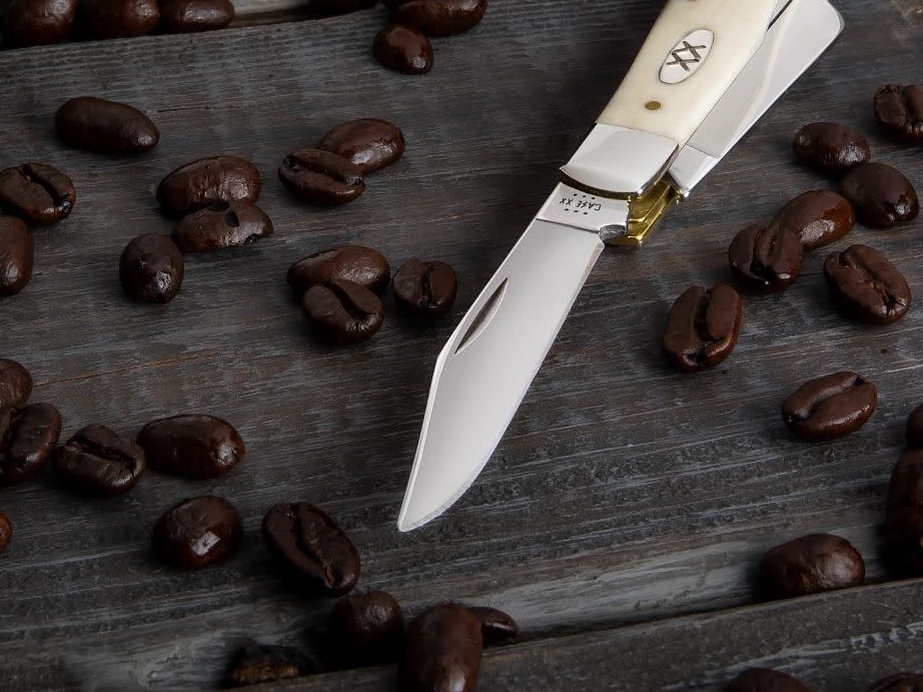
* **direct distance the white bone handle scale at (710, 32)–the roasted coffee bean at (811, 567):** 8 cm
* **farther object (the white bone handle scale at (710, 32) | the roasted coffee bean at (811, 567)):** the white bone handle scale
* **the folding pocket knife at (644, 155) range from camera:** 31 cm
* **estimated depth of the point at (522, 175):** 33 cm
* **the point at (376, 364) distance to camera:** 30 cm
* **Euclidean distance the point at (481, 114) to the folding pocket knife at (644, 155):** 4 cm
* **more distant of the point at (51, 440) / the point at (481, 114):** the point at (481, 114)
